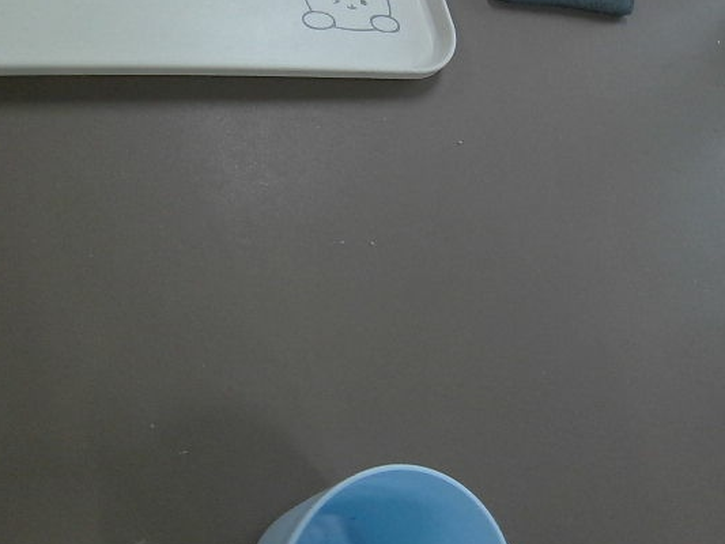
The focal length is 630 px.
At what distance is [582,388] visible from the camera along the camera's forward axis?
1.078 feet

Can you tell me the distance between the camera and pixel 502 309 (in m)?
0.33

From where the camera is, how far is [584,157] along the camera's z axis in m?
0.39

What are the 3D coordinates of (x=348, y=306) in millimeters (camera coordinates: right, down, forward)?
(-6, 16, 296)

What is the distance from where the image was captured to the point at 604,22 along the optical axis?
44.3cm

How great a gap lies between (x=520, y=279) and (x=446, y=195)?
2.36 inches

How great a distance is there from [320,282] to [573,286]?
0.15m

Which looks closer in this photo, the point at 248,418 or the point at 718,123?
the point at 248,418

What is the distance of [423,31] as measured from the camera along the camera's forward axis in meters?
0.37

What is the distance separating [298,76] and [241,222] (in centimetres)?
9.2

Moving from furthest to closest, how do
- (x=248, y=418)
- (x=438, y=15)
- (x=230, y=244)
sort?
(x=438, y=15) → (x=230, y=244) → (x=248, y=418)

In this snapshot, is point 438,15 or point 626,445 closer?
point 626,445

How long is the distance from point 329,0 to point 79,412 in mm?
250

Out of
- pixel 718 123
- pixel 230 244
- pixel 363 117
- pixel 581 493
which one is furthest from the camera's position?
pixel 718 123

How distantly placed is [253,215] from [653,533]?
0.25 metres

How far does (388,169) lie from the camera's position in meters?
0.33

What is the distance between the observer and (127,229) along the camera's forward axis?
271 mm

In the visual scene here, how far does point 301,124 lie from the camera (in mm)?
321

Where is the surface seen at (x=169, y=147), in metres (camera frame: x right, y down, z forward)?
(-0.088, -0.057, 0.291)

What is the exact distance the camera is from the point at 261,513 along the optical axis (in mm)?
252

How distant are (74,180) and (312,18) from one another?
0.16 metres

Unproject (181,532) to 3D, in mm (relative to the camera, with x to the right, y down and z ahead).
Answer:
(-68, 97, 240)

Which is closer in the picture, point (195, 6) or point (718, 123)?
point (195, 6)
